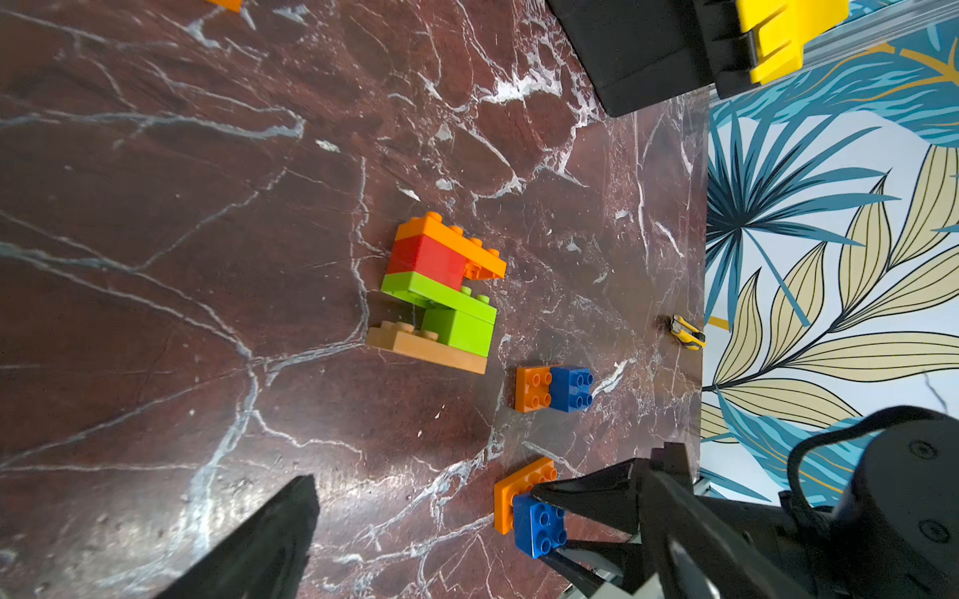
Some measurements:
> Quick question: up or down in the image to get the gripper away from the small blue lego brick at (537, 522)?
up
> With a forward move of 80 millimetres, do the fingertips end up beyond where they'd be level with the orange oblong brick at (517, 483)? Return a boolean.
false
